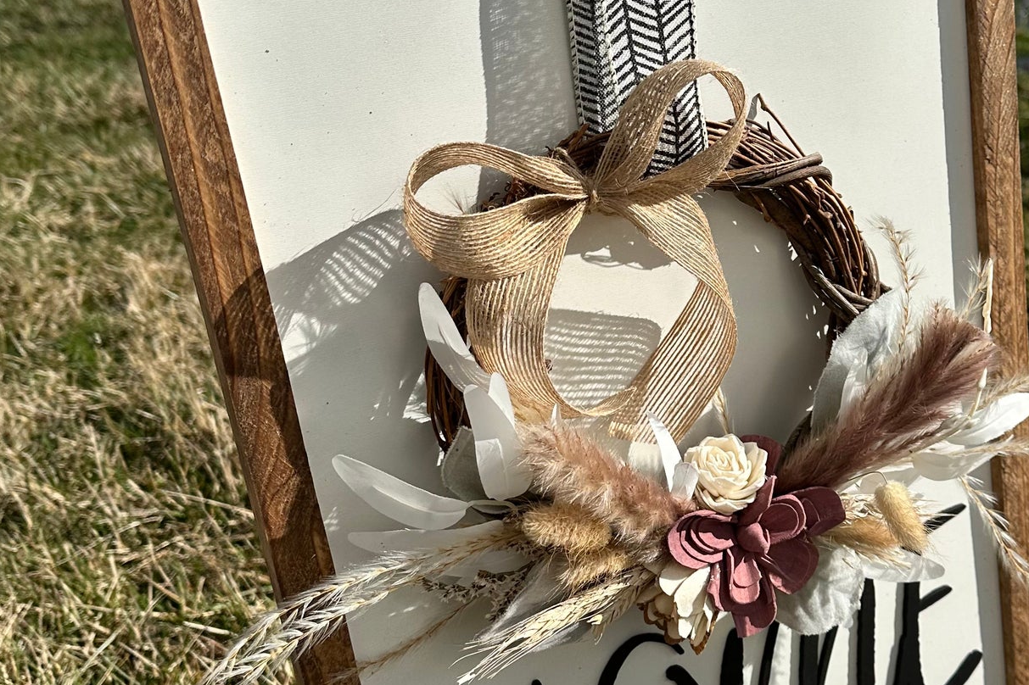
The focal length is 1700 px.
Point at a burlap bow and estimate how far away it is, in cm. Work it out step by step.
Location: (540, 247)
Edge pixels: (521, 416), (675, 62)
Size in the image = sqrt((675 - 521)**2 + (416 - 62)**2) = 386 px
True size ~ 13.6 cm
Distance = focal length * true size / size in the image = 1700 * 13.6 / 386 = 59.9 cm
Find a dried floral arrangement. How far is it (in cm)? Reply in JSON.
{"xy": [627, 454], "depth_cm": 62.0}
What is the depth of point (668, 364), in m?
0.628
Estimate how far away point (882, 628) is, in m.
0.750
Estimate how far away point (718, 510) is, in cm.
62.9
